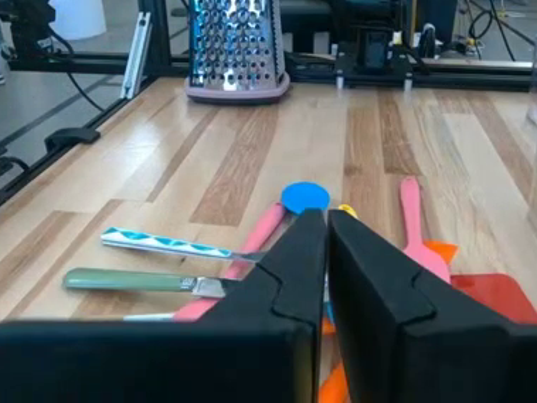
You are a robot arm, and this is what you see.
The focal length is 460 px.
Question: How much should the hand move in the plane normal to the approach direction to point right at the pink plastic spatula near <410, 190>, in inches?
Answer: 4.3 inches to the right, 5.3 inches down.

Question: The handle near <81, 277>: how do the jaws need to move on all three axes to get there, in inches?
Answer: 6.2 inches to the left, 5.7 inches down, 7.2 inches forward.

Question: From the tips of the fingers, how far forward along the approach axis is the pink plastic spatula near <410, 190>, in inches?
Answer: Approximately 12.2 inches.

